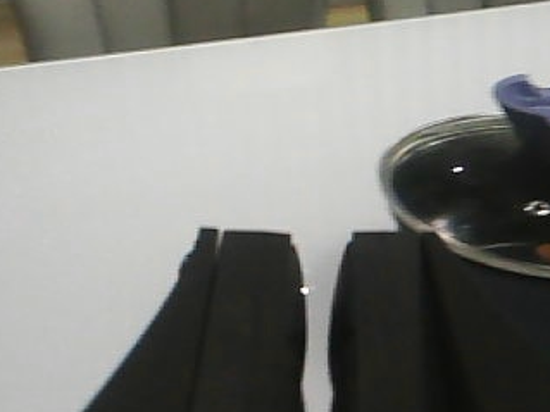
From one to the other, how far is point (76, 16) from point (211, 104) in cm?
60.4

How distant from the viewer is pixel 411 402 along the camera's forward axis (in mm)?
86

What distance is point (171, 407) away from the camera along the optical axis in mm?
79

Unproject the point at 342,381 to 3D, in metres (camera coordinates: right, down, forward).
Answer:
(0.007, 0.018, 0.091)

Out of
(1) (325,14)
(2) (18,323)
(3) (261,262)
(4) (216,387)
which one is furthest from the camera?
(1) (325,14)

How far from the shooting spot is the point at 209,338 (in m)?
0.090

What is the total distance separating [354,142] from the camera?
0.674 m

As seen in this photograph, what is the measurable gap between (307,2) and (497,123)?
85.8 centimetres

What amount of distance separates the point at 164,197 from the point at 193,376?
0.542m

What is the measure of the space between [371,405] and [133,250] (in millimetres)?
488

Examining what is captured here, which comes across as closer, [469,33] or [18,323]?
[18,323]

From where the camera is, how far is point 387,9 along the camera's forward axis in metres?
1.280

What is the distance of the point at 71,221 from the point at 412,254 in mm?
519

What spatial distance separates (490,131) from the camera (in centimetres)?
46.8

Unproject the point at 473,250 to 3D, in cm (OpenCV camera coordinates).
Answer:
(8.6, 1.9, 36.7)

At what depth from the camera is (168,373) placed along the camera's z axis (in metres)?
0.084

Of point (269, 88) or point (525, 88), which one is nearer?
point (525, 88)

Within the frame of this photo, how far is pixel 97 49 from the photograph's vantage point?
1.327 m

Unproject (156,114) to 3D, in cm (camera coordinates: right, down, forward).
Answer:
(-10.6, -8.1, 75.5)

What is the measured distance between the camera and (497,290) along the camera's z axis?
1.207ft

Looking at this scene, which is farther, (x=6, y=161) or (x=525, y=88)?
(x=6, y=161)

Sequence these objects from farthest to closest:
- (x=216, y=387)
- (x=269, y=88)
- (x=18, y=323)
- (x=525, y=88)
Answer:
(x=269, y=88)
(x=18, y=323)
(x=525, y=88)
(x=216, y=387)

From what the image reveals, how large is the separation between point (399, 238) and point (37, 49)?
1231 millimetres
